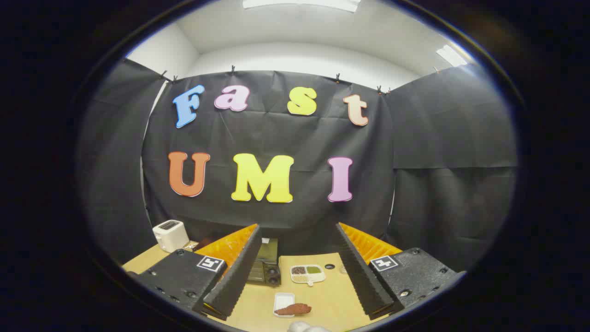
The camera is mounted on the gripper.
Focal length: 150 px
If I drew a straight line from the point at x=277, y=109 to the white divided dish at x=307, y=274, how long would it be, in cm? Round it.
108 cm.
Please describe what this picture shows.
A fisheye view shows a two-jawed gripper over a wooden table with a few items on it, in front of a black curtain with colourful letters spelling "Fast UMI".
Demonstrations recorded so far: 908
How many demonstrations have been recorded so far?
So far, 908 demonstrations have been recorded.
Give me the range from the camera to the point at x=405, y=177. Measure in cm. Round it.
82 cm.
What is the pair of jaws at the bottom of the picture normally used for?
Gripping and picking things up
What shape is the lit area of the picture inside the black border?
Roughly oval
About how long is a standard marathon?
About 42 kilometres
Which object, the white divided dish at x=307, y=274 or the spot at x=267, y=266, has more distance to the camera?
The white divided dish.
